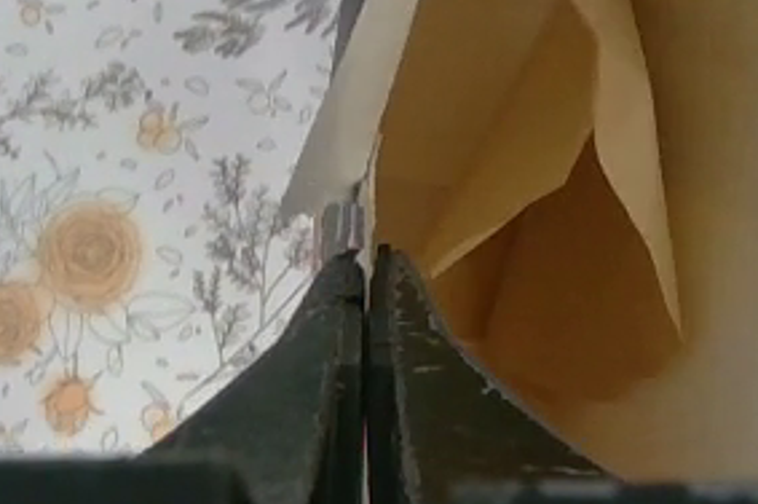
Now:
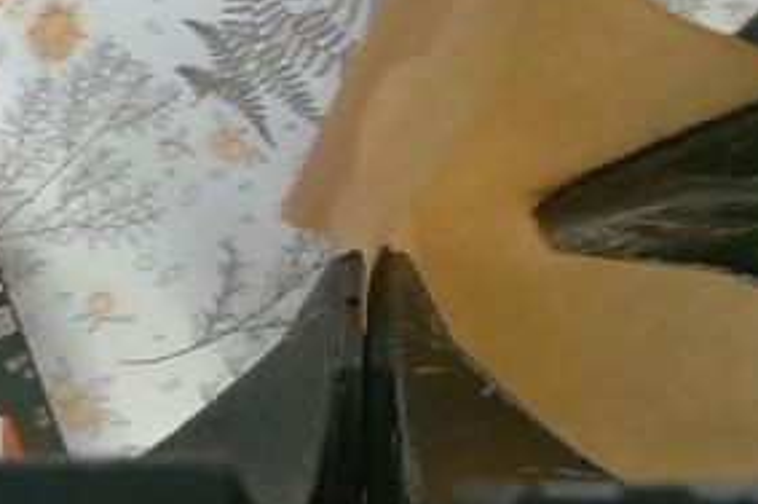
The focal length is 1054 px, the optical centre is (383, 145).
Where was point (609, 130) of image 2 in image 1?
moved
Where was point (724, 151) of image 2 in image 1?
moved
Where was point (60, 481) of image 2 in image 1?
on the gripper
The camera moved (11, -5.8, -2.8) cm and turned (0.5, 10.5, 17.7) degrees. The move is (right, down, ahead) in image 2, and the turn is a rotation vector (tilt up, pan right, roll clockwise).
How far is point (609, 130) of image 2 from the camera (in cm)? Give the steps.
Match in image 1: it moved, so can't triangulate
Depth: about 15.2 cm
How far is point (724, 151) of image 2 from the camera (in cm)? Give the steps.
Match in image 1: it moved, so can't triangulate
Depth: about 13.5 cm
